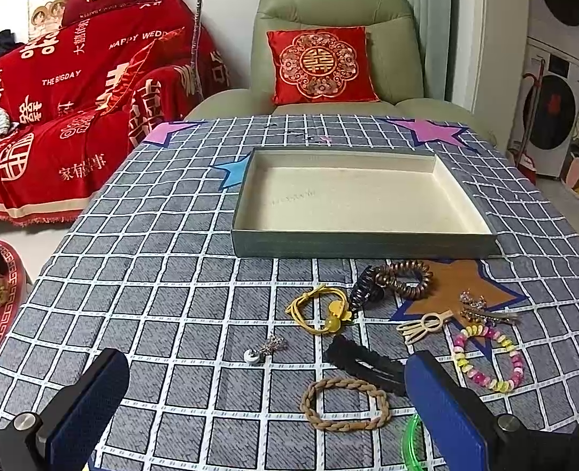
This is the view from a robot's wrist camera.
I want to know how far the small silver charm at (262, 351) is from the camera.
A: 0.12 m
B: 0.25 m
C: 0.17 m
B: 0.25 m
I want to know how far the grey checked cloth at (176, 297) is from the camera.
A: 0.30 m
B: 0.55 m
C: 1.02 m
A: 0.30 m
I want to know how far the red-covered sofa at (59, 121) is from the camera.
A: 1.18 m
B: 4.14 m
C: 2.21 m
D: 0.63 m
A: 1.18 m
I want to know how far the empty grey-green tray at (363, 247) is from the camera.
A: 0.62 m
B: 0.33 m
C: 0.17 m
D: 0.09 m
B: 0.33 m
I want to know how far the black clip at (363, 364) is from the camera.
A: 0.23 m
B: 0.03 m
C: 0.05 m
D: 0.11 m
A: 0.23 m
I want to know how far the green armchair at (341, 2) is from the camera.
A: 1.22 m
B: 3.96 m
C: 2.19 m
A: 1.22 m
